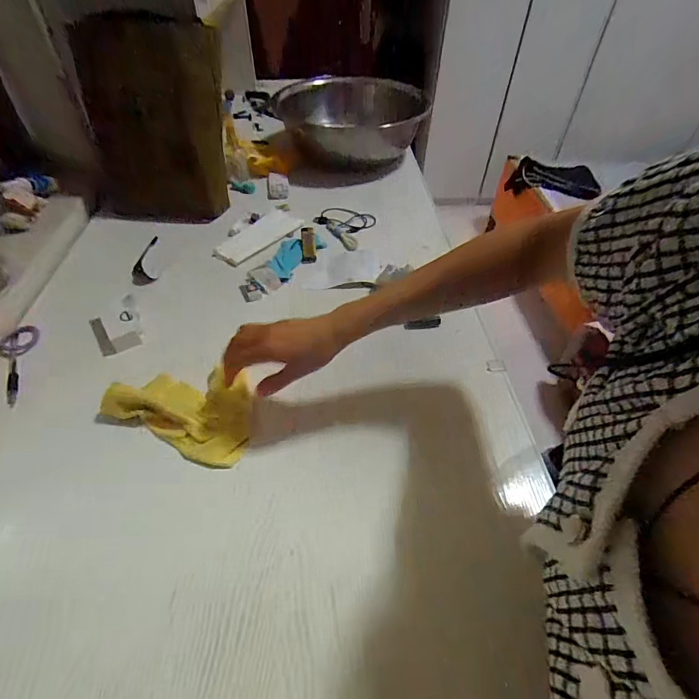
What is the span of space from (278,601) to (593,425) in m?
0.315

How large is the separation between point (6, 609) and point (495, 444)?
574 millimetres

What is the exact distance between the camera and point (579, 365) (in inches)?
20.71

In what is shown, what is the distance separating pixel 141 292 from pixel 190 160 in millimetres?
351

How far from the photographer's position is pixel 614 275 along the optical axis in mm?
273

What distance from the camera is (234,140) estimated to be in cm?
92.2

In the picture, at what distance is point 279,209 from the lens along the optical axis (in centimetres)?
84.2

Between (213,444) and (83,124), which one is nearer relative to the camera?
(213,444)

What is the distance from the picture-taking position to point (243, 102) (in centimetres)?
135.6

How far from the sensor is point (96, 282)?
74.0 centimetres

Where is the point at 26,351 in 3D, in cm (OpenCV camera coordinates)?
(-46.1, 0.3, 57.9)

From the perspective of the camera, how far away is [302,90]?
1.085m

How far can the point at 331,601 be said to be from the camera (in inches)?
15.31

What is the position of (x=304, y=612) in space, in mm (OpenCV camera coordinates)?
(-42, 246, 379)

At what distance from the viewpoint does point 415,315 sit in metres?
0.440

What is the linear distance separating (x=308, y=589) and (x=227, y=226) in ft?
2.087

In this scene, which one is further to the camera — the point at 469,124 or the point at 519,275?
the point at 469,124

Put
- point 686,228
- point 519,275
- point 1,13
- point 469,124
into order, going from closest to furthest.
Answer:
point 686,228 < point 519,275 < point 1,13 < point 469,124

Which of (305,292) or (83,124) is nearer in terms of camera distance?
(305,292)

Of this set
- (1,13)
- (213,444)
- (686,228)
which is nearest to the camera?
(686,228)

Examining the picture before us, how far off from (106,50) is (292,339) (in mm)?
607

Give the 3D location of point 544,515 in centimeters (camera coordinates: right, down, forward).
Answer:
(12.4, 10.6, 25.8)

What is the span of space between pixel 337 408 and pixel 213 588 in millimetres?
227
